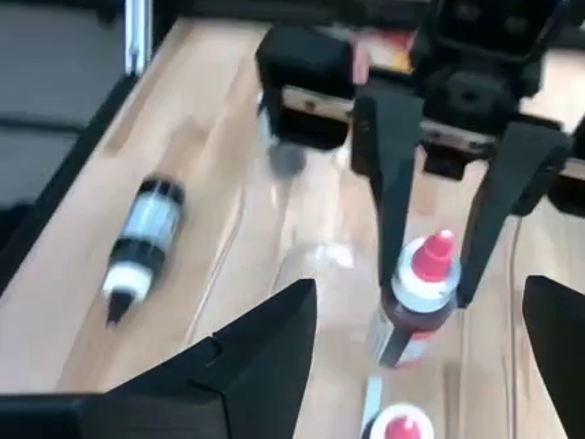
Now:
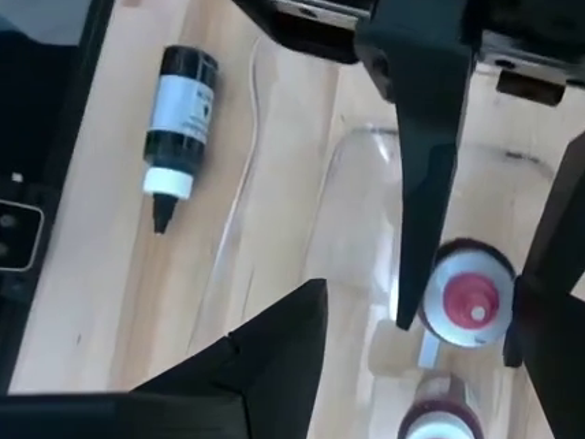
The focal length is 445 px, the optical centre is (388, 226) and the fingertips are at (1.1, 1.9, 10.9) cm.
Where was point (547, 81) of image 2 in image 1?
[457, 149]
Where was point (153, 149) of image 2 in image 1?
[119, 255]
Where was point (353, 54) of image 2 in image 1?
[344, 133]
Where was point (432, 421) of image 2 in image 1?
[396, 408]
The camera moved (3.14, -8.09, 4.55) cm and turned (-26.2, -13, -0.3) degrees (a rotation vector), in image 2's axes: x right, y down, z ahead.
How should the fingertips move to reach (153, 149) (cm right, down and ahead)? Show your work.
In image 1: (119, 255)
Lens distortion: small
Without the rotation = (119, 255) rotated by (26.2, 13, 0.3) degrees = (229, 48)
Parallax in y = 48 - 149 = -101 px
Pixels from centre = 48 - 226 = -178 px
Depth = (focal length * move down - pixels from centre * move ahead) / parallax = (445 * (-8.09) - (-178) * 4.55) / (-101) = (-3600.05 - (-809.9)) / (-101) = -2790.15 / (-101) = 27.6 cm
Right of the camera = (x - centre x) * depth / focal length = (153 - 388) * 27.6 / 445 = -14.6 cm
Down from the camera = (y - centre y) * depth / focal length = (149 - 226) * 27.6 / 445 = -4.8 cm
Offset = (right, down, depth) - fingertips = (-14.6, -4.8, 27.6) - (1.1, 1.9, 10.9) = (-15.7, -6.7, 16.7) cm
Between the fingers? no
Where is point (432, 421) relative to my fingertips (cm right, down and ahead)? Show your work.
In image 1: (396, 408)
Lens distortion: small
Without the rotation = (396, 408) rotated by (26.2, 13, 0.3) degrees = (496, 197)
Parallax in y = 197 - 421 = -224 px
Pixels from centre = 197 - 226 = -29 px
Depth = (focal length * move down - pixels from centre * move ahead) / parallax = (445 * (-8.09) - (-29) * 4.55) / (-224) = (-3600.05 - (-131.95)) / (-224) = -3468.1 / (-224) = 15.5 cm
Right of the camera = (x - centre x) * depth / focal length = (432 - 388) * 15.5 / 445 = 1.5 cm
Down from the camera = (y - centre y) * depth / focal length = (421 - 226) * 15.5 / 445 = 6.8 cm
Offset = (right, down, depth) - fingertips = (1.5, 6.8, 15.5) - (1.1, 1.9, 10.9) = (0.4, 4.9, 4.6) cm
Between the fingers? no
